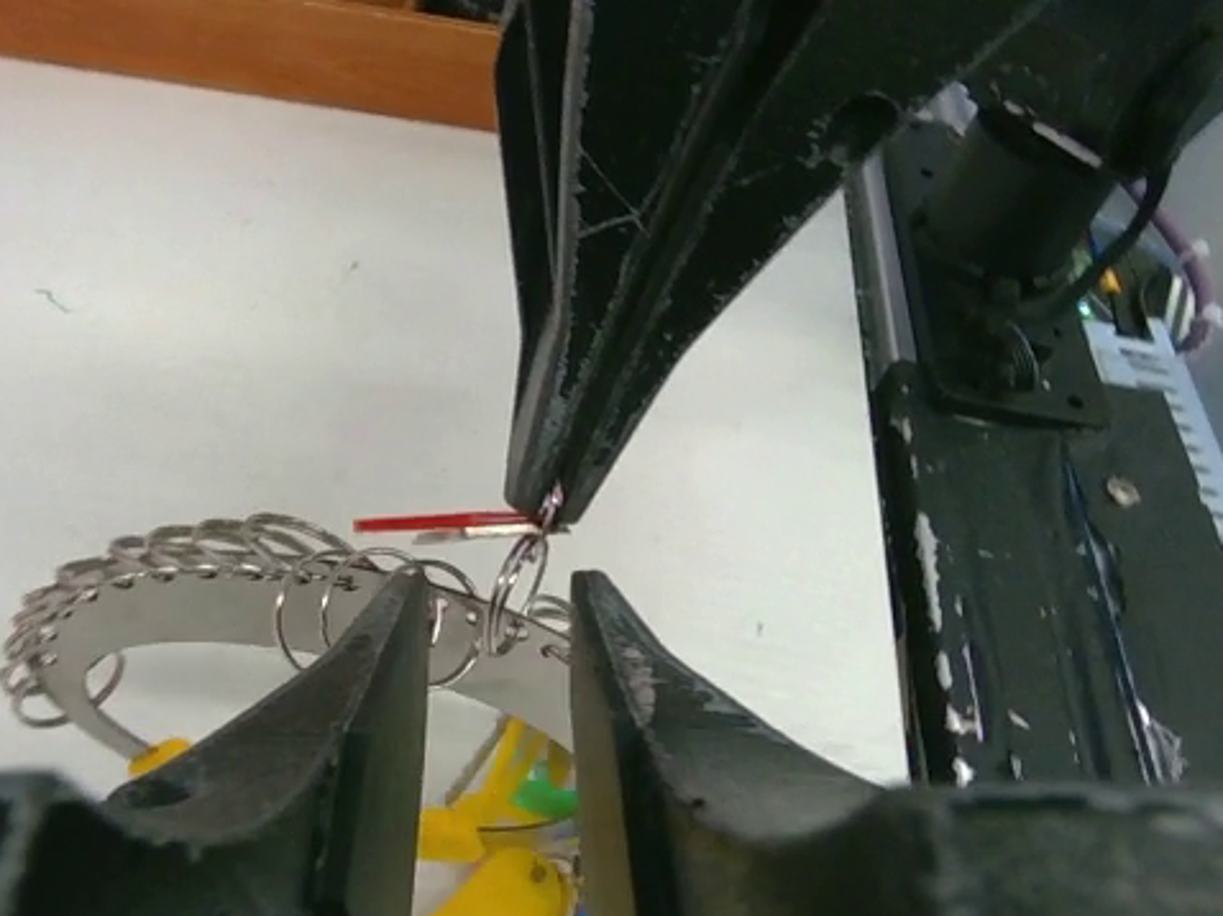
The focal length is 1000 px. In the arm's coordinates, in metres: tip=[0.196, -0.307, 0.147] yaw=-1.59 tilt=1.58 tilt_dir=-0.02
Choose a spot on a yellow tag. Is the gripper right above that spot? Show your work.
Yellow tag: pixel (510, 909)
Where the gripper would land: (460, 875)
Offset right in the image: about 0.012 m
Offset up in the image: about -0.009 m
Image right, in the arm's axes = (cos(yaw), sin(yaw)) = (cos(-1.59), sin(-1.59)) = (-0.019, -1.000)
Image up, in the arm's axes = (-sin(yaw), cos(yaw)) = (1.000, -0.019)
Move = offset right * image right + offset up * image up = 0.012 * (-0.019, -1.000) + (-0.009) * (1.000, -0.019) = (-0.009, -0.012) m
New position = tip + move = (0.196, -0.307) + (-0.009, -0.012) = (0.187, -0.319) m
Length of the move = sqrt((-0.009)^2 + (-0.012)^2) = 0.015 m
Lined up (within 0.02 m)? 0.015 < 0.02, so yes
